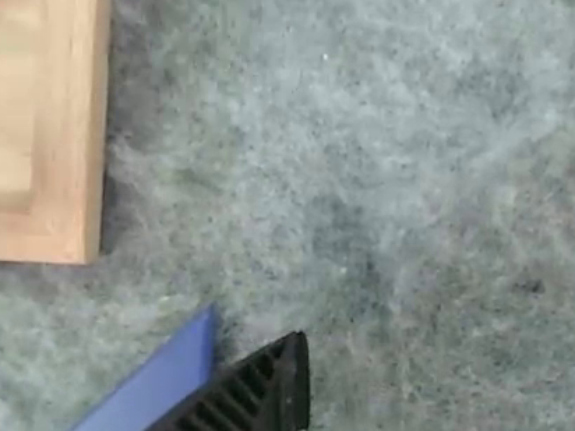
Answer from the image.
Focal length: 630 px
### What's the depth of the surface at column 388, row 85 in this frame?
~13.4 centimetres

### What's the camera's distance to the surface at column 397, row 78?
~13.4 centimetres

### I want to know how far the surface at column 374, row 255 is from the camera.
~13.4 centimetres

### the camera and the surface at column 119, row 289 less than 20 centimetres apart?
yes

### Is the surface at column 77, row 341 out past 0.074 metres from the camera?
yes

